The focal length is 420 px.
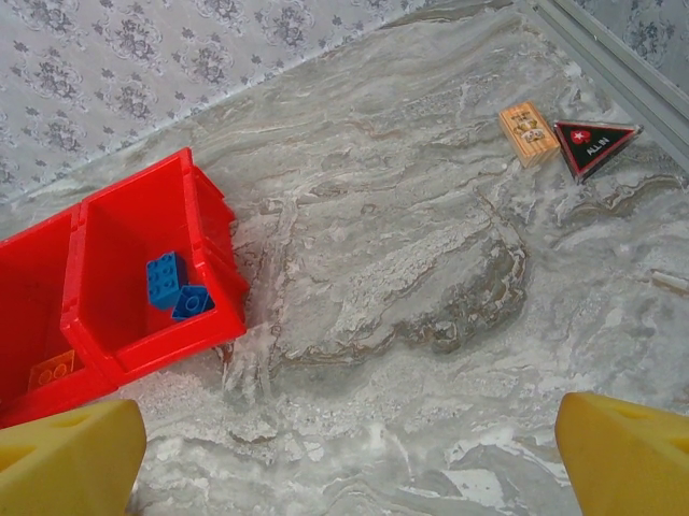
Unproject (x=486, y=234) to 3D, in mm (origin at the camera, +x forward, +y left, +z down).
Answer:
(337, -112, -19)

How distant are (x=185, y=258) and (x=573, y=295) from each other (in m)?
0.346

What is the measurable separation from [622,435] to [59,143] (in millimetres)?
703

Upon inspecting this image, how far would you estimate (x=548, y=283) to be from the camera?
0.302 meters

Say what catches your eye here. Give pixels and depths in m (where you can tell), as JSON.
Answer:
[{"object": "black triangular card", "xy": [593, 145], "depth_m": 0.335}, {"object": "orange brick", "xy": [52, 371]}, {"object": "tan block", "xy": [528, 131], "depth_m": 0.356}]

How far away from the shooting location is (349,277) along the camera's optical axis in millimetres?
357

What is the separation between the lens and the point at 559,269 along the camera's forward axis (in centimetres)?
30.4

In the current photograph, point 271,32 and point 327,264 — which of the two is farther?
point 271,32

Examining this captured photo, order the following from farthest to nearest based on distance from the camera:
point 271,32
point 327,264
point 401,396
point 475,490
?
point 271,32 → point 327,264 → point 401,396 → point 475,490

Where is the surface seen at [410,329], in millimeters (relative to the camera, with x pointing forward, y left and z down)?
(318, -49, 54)

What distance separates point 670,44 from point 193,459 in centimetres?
55.3

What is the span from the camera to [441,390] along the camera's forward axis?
28.9cm

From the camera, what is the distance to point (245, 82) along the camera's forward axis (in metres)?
0.567

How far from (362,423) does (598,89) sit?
0.350 meters

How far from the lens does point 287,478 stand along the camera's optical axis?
0.959 ft

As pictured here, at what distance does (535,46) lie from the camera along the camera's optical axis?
0.421 meters

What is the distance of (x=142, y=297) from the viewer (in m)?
0.413

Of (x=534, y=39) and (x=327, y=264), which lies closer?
(x=327, y=264)
